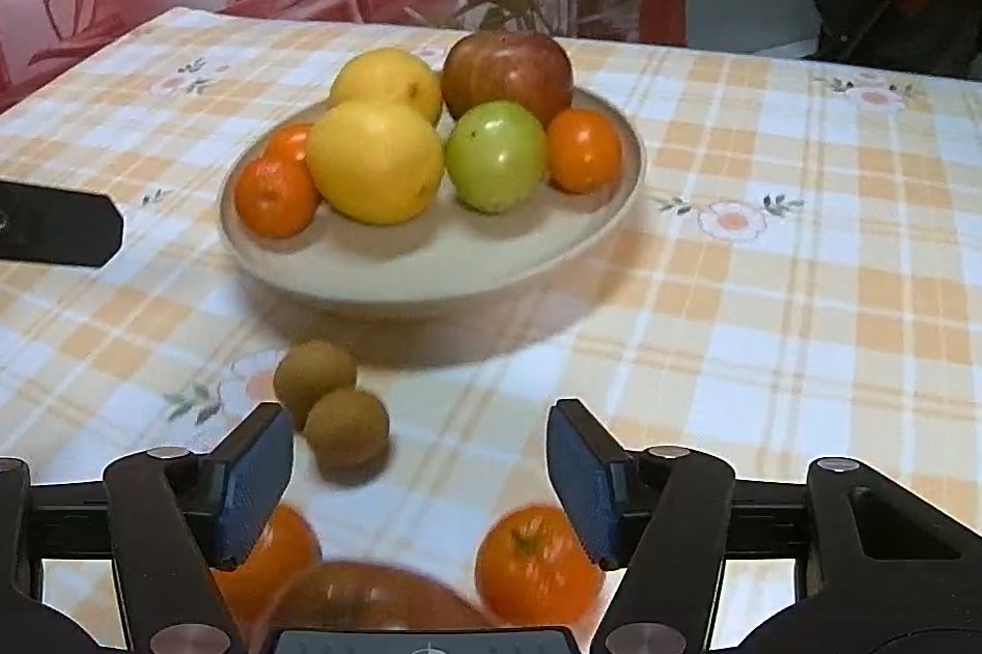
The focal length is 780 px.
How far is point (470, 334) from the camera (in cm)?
29.8
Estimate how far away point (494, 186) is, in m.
0.33
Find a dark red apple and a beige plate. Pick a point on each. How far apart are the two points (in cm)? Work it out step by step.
Dark red apple: at (493, 64), depth ~ 36.1 cm
Beige plate: at (412, 271), depth ~ 32.9 cm
Gap in the image plane ~ 10.3 cm
Depth gap = 36.1 - 32.9 = 3.2 cm
Total distance = sqrt(gap in the image plane**2 + depth gap**2) = sqrt(10.3**2 + 3.2**2) = 10.8 cm
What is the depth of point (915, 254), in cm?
28.8
